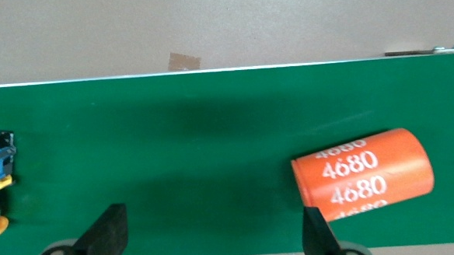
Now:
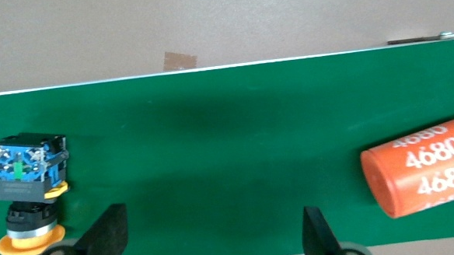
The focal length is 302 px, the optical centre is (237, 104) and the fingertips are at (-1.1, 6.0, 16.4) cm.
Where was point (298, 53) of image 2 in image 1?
[298, 59]
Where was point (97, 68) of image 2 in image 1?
[104, 64]
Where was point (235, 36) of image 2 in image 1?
[239, 41]
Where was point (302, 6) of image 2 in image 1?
[304, 15]
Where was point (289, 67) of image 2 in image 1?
[286, 73]
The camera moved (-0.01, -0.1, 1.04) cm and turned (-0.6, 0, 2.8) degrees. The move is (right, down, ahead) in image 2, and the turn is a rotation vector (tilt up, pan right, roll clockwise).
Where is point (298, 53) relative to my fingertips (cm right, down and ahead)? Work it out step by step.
In image 1: (298, 59)
Lens distortion: small
Without the rotation = (298, 59) rotated by (0.6, 0, -2.8) degrees = (296, 53)
Parallax in x = 296 - 298 = -2 px, too small to triangulate
Depth ~ 27.2 cm
Right of the camera = (x - centre x) * depth / focal length = (298 - 237) * 27.2 / 302 = 5.5 cm
Down from the camera = (y - centre y) * depth / focal length = (53 - 104) * 27.2 / 302 = -4.6 cm
From the fingertips = (right, down, depth) - fingertips = (5.5, -4.6, 27.2) - (-1.1, 6.0, 16.4) = (6.6, -10.6, 10.8) cm
Would closing now pinch that exact spot? no
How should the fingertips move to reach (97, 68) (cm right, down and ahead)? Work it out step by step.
In image 1: (104, 64)
Lens distortion: small
Without the rotation = (104, 64) rotated by (0.6, 0, -2.8) degrees = (102, 67)
Parallax in x = 102 - 97 = 5 px, too small to triangulate
Depth ~ 27.4 cm
Right of the camera ~ -12.8 cm
Down from the camera ~ -3.4 cm
From the fingertips = (right, down, depth) - fingertips = (-12.8, -3.4, 27.4) - (-1.1, 6.0, 16.4) = (-11.7, -9.4, 11.0) cm
Would closing now pinch that exact spot? no
